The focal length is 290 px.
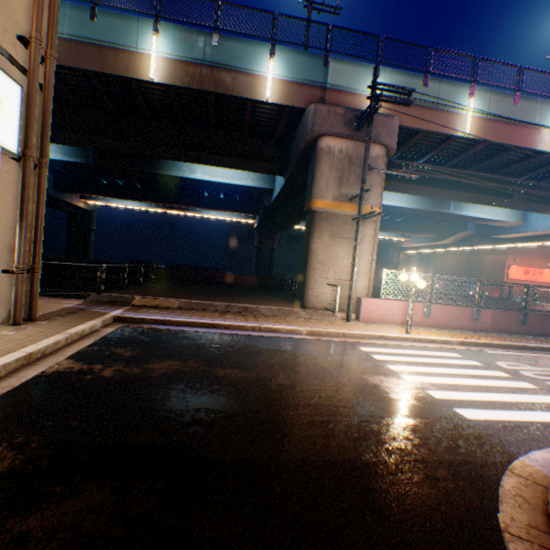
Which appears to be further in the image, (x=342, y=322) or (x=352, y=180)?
(x=352, y=180)

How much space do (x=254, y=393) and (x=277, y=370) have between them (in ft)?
4.13

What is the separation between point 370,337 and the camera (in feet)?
32.5

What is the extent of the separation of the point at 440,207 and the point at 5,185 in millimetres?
26989

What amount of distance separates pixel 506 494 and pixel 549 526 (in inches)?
15.3

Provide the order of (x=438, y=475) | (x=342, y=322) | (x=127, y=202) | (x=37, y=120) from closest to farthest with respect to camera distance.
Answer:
(x=438, y=475) → (x=37, y=120) → (x=342, y=322) → (x=127, y=202)

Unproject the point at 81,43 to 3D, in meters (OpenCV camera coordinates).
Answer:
(-8.05, -9.61, 12.11)

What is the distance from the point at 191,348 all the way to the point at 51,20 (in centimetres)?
843

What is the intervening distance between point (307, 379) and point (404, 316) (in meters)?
8.25

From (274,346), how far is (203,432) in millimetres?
4383

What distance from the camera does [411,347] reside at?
947 centimetres

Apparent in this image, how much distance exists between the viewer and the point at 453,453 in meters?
3.69

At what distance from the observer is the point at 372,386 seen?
5.70 m

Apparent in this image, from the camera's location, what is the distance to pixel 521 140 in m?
15.4

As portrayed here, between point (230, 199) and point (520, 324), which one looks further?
point (230, 199)

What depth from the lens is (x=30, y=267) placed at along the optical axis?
7276mm

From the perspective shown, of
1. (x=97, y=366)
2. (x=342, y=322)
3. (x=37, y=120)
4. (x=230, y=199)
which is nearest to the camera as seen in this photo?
(x=97, y=366)

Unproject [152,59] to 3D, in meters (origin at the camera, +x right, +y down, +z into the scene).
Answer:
(-5.20, -9.12, 12.41)

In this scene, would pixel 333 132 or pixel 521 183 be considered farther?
pixel 521 183

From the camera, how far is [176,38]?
12622 millimetres

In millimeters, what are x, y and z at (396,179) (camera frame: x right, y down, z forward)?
(7415, -5839, 18084)

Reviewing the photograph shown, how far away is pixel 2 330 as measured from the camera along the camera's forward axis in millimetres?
6059

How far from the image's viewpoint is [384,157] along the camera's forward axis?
1362 cm
